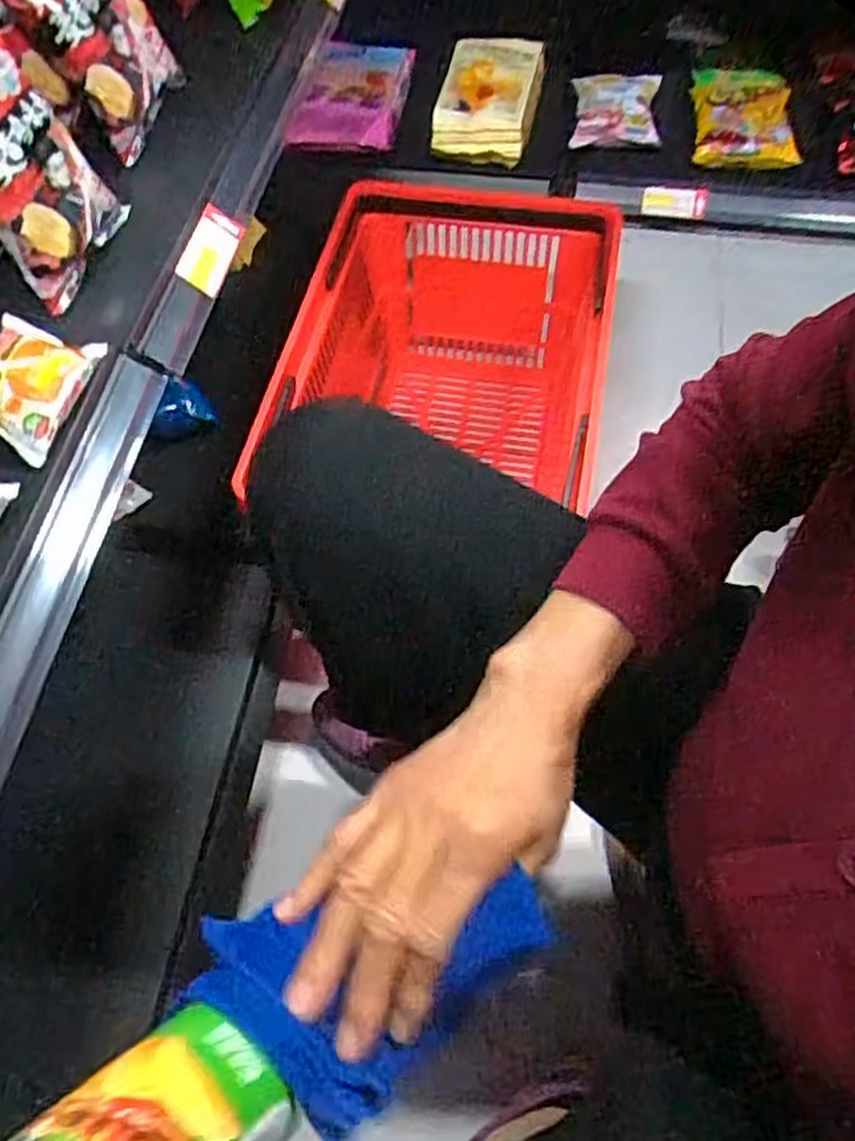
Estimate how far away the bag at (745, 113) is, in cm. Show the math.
Endpoints: (691, 157), (801, 157)
Physical size ~ 16.2 cm
Size in the image = 801 - 691 = 110 px
Focal length ~ 800 px
Distance = focal length * physical size / size in the image = 800 * 16.2 / 110 = 117.8 cm
